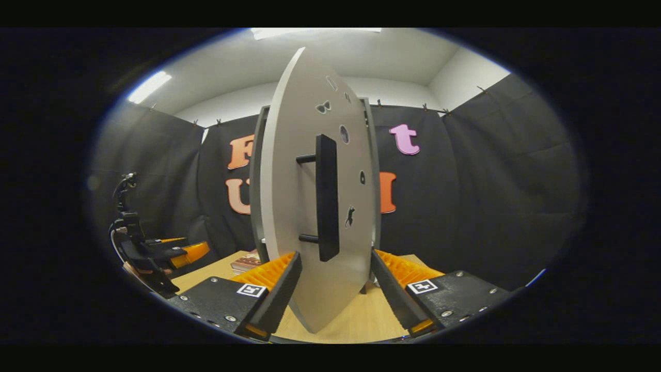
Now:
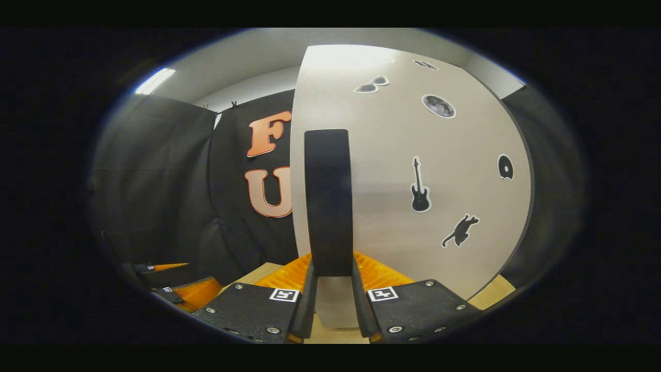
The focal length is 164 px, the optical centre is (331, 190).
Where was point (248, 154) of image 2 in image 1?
[228, 166]
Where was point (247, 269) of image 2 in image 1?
[223, 255]
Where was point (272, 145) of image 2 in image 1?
[246, 161]
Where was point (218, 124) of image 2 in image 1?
[205, 138]
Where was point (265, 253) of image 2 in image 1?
[239, 244]
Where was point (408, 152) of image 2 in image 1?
hidden
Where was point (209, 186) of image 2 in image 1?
[197, 190]
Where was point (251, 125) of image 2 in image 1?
[231, 143]
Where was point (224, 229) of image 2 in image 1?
[209, 224]
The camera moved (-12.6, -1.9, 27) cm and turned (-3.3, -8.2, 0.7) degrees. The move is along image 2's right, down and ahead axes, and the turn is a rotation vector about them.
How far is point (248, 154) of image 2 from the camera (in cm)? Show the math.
In image 1: (228, 166)
Lens distortion: too large to triangulate
Estimated depth ≈ 78.9 cm
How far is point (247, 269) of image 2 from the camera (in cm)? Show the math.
In image 1: (223, 255)
Lens distortion: too large to triangulate
Estimated depth ≈ 72.2 cm
